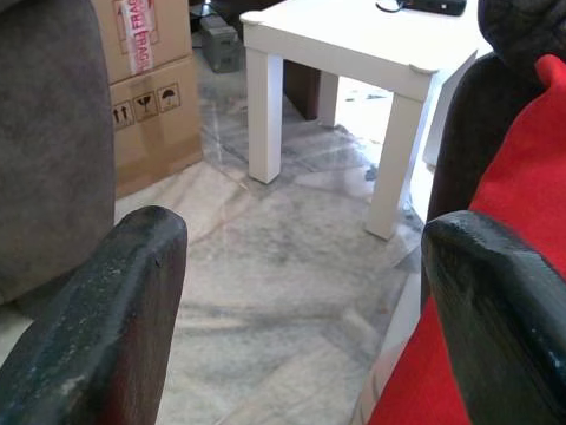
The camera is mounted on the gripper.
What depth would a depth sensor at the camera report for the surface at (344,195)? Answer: around 999 mm
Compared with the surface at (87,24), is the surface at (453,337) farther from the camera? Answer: no
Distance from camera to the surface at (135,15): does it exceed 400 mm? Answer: yes
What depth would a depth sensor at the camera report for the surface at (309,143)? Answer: around 1130 mm
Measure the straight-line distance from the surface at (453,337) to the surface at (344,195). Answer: around 918 mm
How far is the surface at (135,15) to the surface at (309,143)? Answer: around 487 mm
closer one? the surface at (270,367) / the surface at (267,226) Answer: the surface at (270,367)
